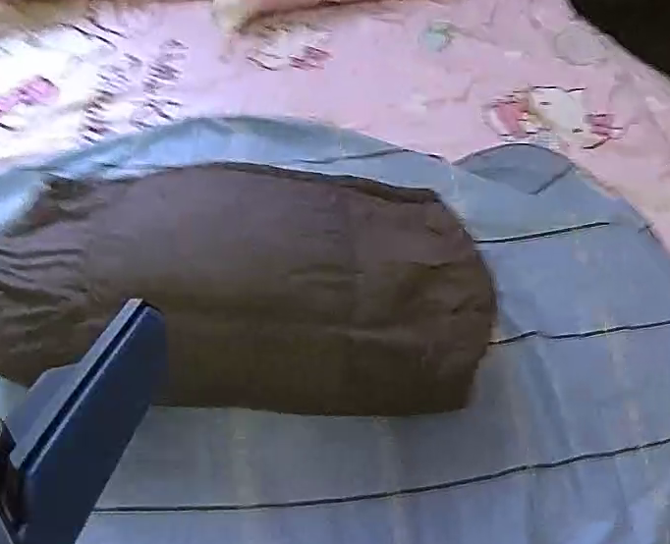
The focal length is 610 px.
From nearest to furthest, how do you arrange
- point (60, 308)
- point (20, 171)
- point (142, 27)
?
point (60, 308) → point (20, 171) → point (142, 27)

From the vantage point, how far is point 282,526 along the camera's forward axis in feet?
1.935

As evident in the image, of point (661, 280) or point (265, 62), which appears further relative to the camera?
point (265, 62)

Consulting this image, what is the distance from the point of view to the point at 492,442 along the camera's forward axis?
631 millimetres

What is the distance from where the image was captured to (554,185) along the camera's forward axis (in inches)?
32.51

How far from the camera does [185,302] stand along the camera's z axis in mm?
593

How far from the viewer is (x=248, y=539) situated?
0.582 meters

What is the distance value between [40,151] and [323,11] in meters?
0.585

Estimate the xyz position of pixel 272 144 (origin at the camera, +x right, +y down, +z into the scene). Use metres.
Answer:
(-0.091, -0.180, 0.860)

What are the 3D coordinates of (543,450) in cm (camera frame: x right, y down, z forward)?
(21.8, 20.4, 62.1)

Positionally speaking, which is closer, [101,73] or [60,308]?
[60,308]

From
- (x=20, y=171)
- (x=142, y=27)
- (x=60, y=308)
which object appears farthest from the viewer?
(x=142, y=27)

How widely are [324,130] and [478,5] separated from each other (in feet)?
1.558

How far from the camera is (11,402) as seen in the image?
2.065 ft

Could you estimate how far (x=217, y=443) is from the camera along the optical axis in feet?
2.082

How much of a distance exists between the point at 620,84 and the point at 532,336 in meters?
0.552

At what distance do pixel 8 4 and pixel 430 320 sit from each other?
41.55 inches

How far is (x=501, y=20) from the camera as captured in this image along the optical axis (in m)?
1.058

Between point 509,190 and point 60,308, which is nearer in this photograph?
point 60,308

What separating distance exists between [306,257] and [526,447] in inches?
12.30

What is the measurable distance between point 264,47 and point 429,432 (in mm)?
706

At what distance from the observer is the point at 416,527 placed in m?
0.586

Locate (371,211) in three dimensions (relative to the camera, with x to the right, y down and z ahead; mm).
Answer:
(42, -70, 698)
